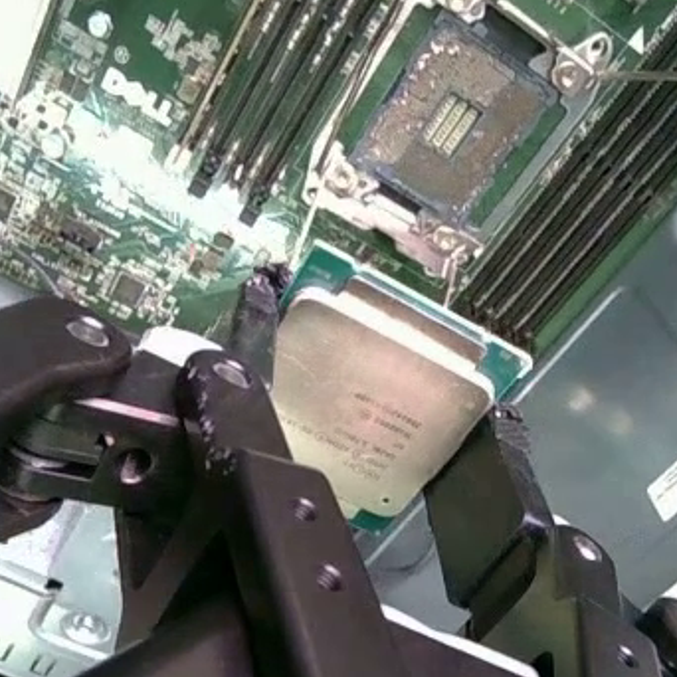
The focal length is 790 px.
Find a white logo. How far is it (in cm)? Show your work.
Location: (115, 86)
Edges: (105, 77), (171, 116)
Span in pixels = sqrt((171 - 105)^2 + (116 - 77)^2) = 77 px
Actual span ≈ 2.6 cm
Depth = focal length * actual span / span in pixels = 790 * 2.6 / 77 = 26.7 cm
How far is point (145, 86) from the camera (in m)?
0.275
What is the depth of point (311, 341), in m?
0.139
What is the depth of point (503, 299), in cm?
31.7
